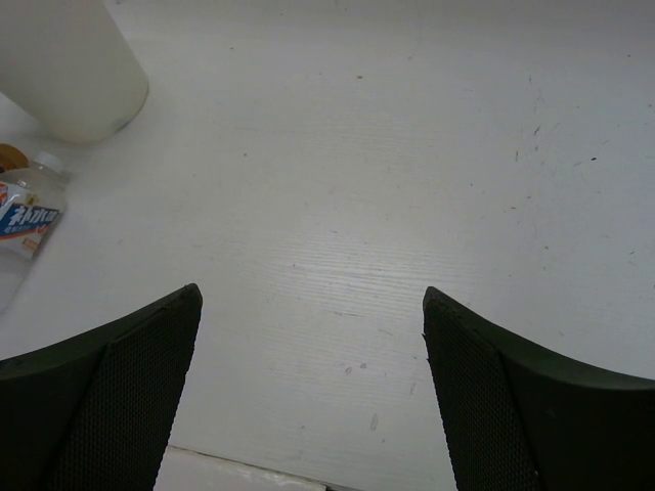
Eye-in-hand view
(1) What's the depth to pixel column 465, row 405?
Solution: It's about 10.3 cm away.
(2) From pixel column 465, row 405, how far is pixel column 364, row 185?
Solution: My estimate is 38.7 cm.
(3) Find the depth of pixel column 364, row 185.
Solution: Around 47.2 cm.
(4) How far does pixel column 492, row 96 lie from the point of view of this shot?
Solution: I'd estimate 49.8 cm.
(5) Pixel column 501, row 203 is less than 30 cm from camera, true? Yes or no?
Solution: no
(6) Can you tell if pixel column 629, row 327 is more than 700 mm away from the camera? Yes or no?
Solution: no
